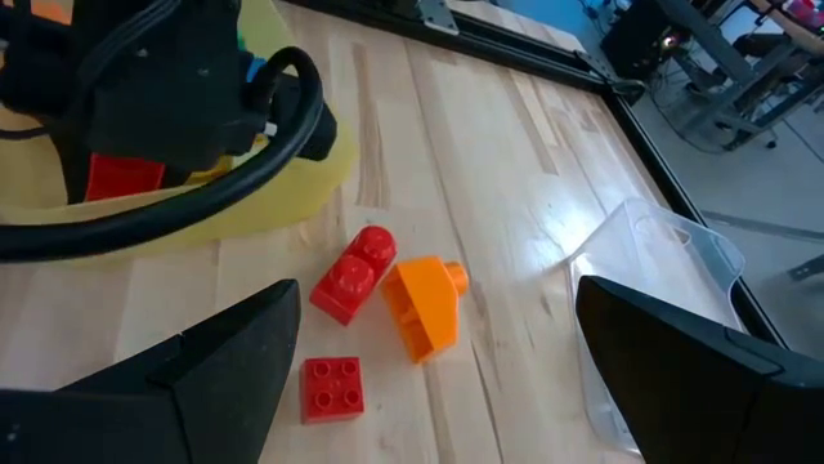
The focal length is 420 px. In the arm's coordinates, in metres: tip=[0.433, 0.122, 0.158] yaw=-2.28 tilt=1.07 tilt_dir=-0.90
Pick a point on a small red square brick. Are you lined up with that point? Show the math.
Small red square brick: at (334, 386)
Going straight down, the gripper lands at: (330, 444)
Offset right in the picture ≈ -0.005 m
Offset up in the picture ≈ 0.025 m
Picture right, in the arm's axes = (cos(yaw), sin(yaw)) = (cos(-2.28), sin(-2.28)) = (-0.651, -0.759)
Picture up, in the arm's axes = (-sin(yaw), cos(yaw)) = (0.759, -0.651)
Move = offset right * picture right + offset up * picture up = -0.005 * (-0.651, -0.759) + 0.025 * (0.759, -0.651) = (0.022, -0.012) m
Goal = tip + move = (0.433, 0.122) + (0.022, -0.012) = (0.455, 0.110) m
Distance to move = sqrt(0.022^2 + (-0.012)^2) = 0.025 m
Lined up (within 0.02 m)? 0.025 >= 0.02, so no
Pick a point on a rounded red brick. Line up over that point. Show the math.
Rounded red brick: at (353, 273)
Going straight down, the gripper lands at: (330, 444)
Offset right in the picture ≈ -0.004 m
Offset up in the picture ≈ 0.088 m
Picture right, in the arm's axes = (cos(yaw), sin(yaw)) = (cos(-2.28), sin(-2.28)) = (-0.651, -0.759)
Picture up, in the arm's axes = (-sin(yaw), cos(yaw)) = (0.759, -0.651)
Move = offset right * picture right + offset up * picture up = -0.004 * (-0.651, -0.759) + 0.088 * (0.759, -0.651) = (0.069, -0.054) m
Goal = tip + move = (0.433, 0.122) + (0.069, -0.054) = (0.502, 0.068) m
Distance to move = sqrt(0.069^2 + (-0.054)^2) = 0.088 m
Lined up before the move (within 0.02 m)? 0.088 >= 0.02, so no
